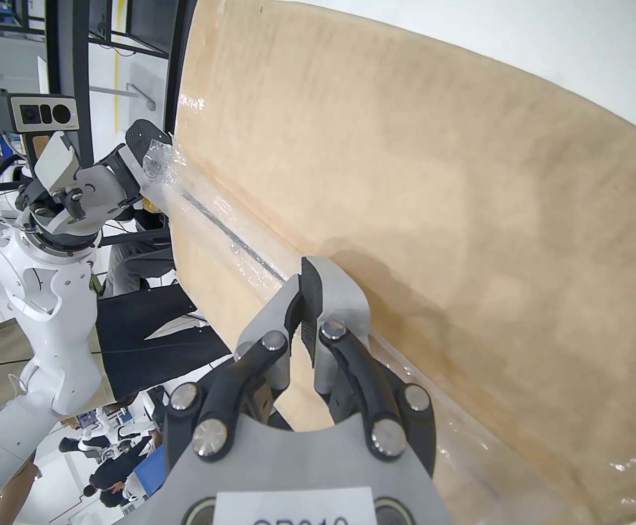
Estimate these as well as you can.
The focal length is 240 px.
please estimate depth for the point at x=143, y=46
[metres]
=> roughly 1.305 m
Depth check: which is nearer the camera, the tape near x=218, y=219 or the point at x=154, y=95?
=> the tape near x=218, y=219
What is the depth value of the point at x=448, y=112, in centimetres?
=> roughly 7.6 cm
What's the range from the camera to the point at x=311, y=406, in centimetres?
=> roughly 16.5 cm
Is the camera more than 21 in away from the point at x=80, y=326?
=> no
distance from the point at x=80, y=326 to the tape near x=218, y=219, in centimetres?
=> roughly 36.4 cm
